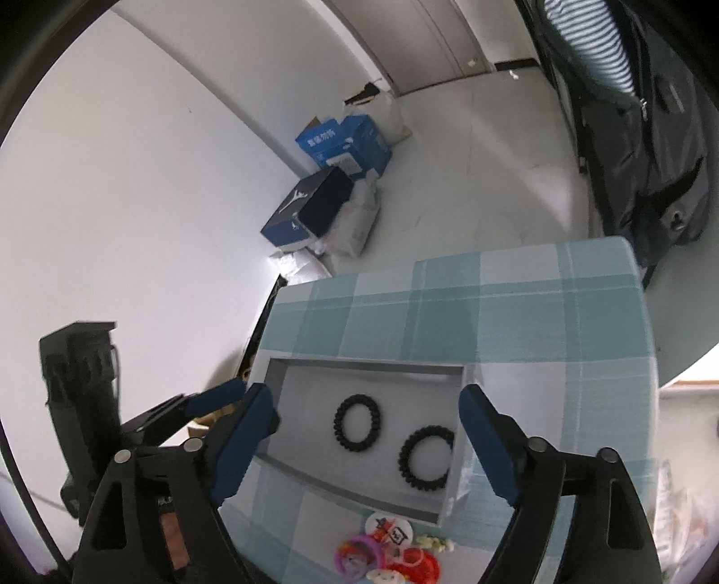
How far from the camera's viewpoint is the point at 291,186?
1.156 meters

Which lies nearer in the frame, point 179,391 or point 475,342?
point 475,342

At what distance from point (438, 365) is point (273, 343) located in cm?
25.8

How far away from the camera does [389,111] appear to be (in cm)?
115.4

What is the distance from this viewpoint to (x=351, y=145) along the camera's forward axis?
108.8 cm

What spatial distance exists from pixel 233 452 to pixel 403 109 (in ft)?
6.992

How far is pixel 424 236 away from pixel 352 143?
58.4 centimetres

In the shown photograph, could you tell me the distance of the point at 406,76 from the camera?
1.623m

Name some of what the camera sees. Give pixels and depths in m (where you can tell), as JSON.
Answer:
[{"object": "small table", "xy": [539, 315], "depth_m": 0.190}, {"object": "purple ring", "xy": [360, 557]}, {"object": "shallow grey tray", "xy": [360, 364], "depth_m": 0.198}, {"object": "floor stand blue boxes", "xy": [342, 144], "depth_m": 1.094}]

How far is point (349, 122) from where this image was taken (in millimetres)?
1084

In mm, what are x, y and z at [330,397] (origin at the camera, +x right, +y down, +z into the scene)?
(-36, 85, 264)

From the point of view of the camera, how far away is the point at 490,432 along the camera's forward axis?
0.077 m

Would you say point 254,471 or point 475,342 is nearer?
point 475,342

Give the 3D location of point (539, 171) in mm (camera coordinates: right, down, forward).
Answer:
(610, -496, 752)

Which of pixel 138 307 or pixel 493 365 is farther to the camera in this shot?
pixel 138 307

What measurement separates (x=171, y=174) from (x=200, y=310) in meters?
0.523

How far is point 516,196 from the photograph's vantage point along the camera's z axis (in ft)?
2.503

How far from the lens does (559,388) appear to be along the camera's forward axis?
158 millimetres
